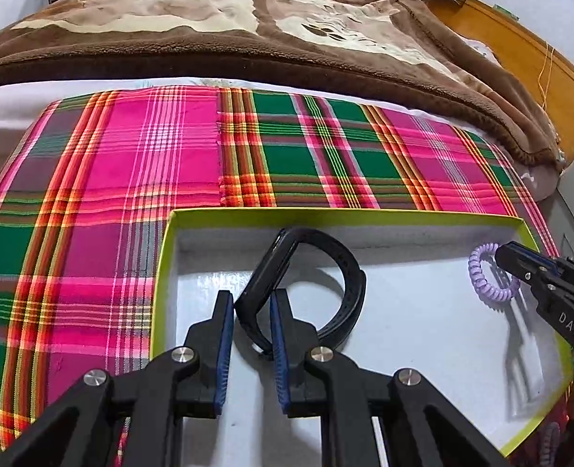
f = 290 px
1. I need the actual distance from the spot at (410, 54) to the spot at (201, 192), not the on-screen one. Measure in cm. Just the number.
91.3
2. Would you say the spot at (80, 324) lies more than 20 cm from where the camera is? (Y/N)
N.
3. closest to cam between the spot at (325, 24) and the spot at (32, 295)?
spot at (32, 295)
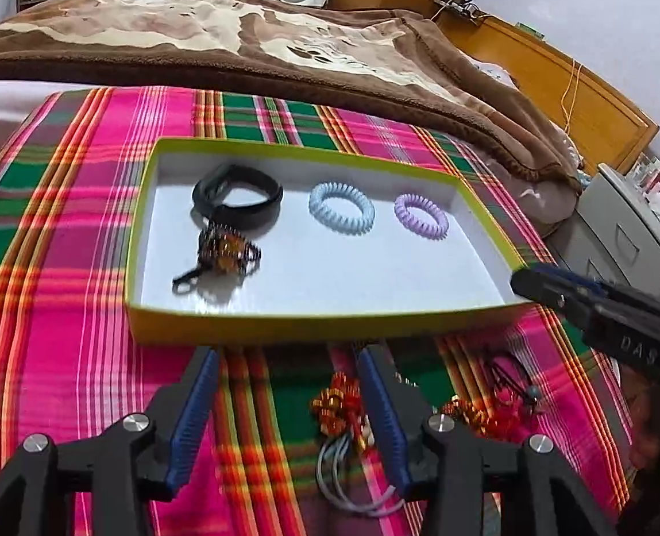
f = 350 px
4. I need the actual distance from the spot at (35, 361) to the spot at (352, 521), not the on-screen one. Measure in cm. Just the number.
17.2
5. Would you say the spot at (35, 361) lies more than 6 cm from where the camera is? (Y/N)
Y.
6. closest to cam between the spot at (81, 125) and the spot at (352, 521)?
spot at (352, 521)
